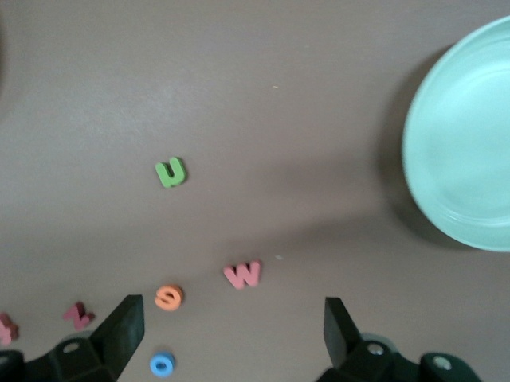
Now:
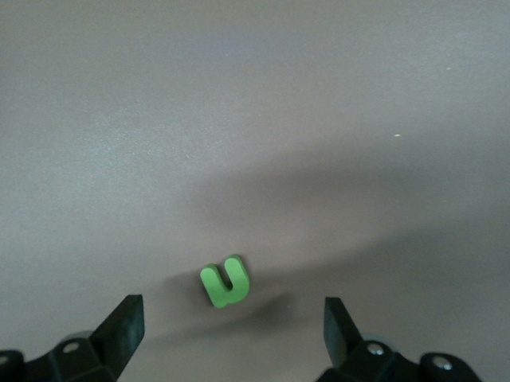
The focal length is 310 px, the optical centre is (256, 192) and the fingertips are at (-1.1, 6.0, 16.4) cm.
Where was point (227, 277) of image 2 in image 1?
[171, 169]
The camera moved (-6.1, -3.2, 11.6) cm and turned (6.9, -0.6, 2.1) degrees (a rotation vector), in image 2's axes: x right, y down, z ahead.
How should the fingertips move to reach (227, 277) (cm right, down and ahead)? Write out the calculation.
Match in image 1: (171, 169)
Lens distortion: small
Corrected for the turn = (171, 169) rotated by (-6.9, 0.6, -2.1) degrees = (174, 209)
Shift in y = 209 - 277 = -68 px
Pixels from centre = 209 - 192 = 17 px
Depth = (focal length · move down - pixels from centre · move ahead) / shift = (310 · (-3.2) - 17 · 11.6) / (-68) = (-992 - 197.2) / (-68) = -1189.2 / (-68) = 17.5 cm
Right of the camera = (x - centre x) · depth / focal length = (227 - 256) · 17.5 / 310 = -1.6 cm
Down from the camera = (y - centre y) · depth / focal length = (277 - 192) · 17.5 / 310 = 4.8 cm
Offset = (right, down, depth) - fingertips = (-1.6, 4.8, 17.5) - (-1.1, 6.0, 16.4) = (-0.5, -1.2, 1.1) cm
Between the fingers? maybe
